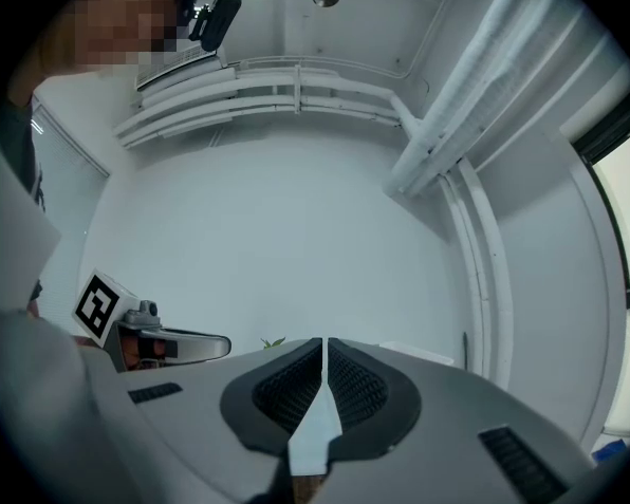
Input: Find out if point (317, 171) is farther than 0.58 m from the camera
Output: yes
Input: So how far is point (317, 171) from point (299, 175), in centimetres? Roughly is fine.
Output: 15 cm
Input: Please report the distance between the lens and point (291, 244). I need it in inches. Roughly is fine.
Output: 41 in
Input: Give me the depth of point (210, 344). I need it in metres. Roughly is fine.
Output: 0.16 m
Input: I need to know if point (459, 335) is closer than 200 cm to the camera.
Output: yes
